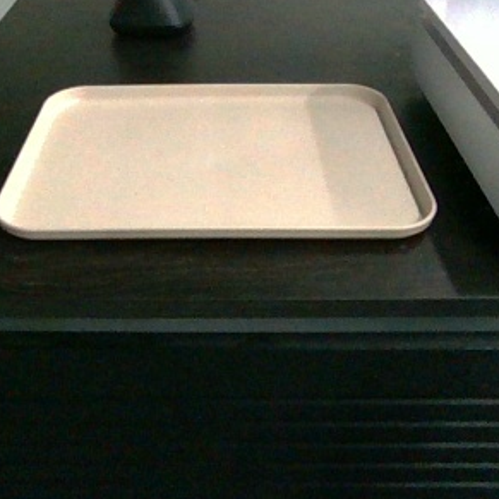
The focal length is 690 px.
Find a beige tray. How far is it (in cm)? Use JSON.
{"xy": [186, 160], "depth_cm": 54.6}
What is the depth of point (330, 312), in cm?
41.5
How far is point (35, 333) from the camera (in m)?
0.432
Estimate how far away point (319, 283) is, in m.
0.424
